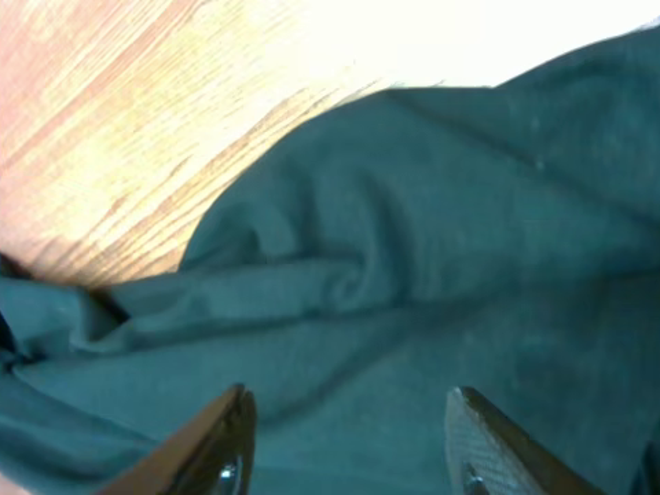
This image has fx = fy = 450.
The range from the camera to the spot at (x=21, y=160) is forty-one centimetres.
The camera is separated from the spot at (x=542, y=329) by sixteen centimetres.
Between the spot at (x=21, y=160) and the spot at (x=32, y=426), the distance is twenty-three centimetres.
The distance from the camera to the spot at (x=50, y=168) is thirty-eight centimetres.
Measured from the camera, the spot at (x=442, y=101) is nineteen centimetres away.
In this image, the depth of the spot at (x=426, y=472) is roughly eighteen centimetres.
